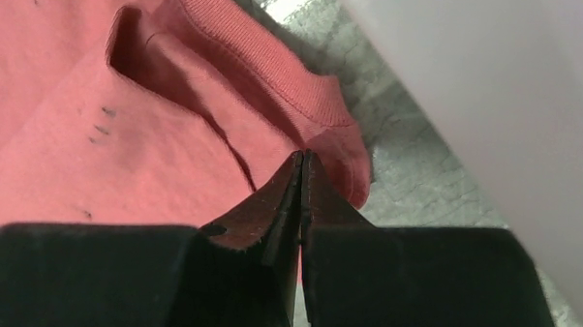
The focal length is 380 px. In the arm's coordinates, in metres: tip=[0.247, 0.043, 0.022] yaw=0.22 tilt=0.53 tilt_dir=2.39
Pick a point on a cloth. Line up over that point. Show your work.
Cloth: pixel (153, 104)
Spot straight below the gripper: (310, 153)
Error right in the picture ≈ -0.054 m
Error up in the picture ≈ 0.022 m
Picture right, in the arm's axes = (cos(yaw), sin(yaw)) = (cos(0.22), sin(0.22)) = (0.976, 0.218)
Picture up, in the arm's axes = (-sin(yaw), cos(yaw)) = (-0.218, 0.976)
Move = error right × picture right + error up × picture up = -0.054 × (0.976, 0.218) + 0.022 × (-0.218, 0.976) = (-0.058, 0.010) m
New position = tip + move = (0.247, 0.043) + (-0.058, 0.010) = (0.189, 0.053) m
Distance to move = √((-0.058)² + 0.010²) = 0.059 m
Lined up before the move (within 0.02 m)? 0.059 ≥ 0.02, so no
